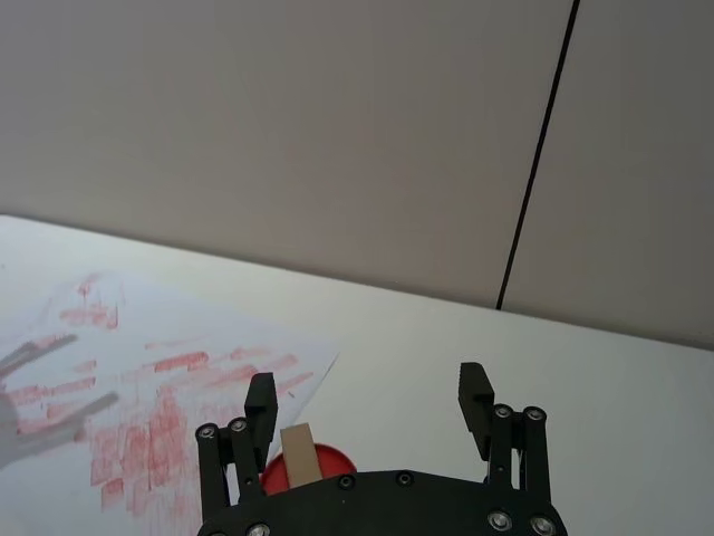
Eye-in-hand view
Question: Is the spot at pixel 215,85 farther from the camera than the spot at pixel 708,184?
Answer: yes

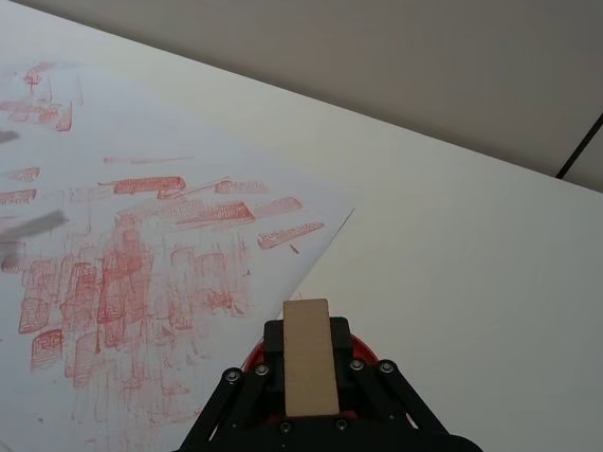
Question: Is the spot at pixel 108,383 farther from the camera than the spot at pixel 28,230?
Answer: no

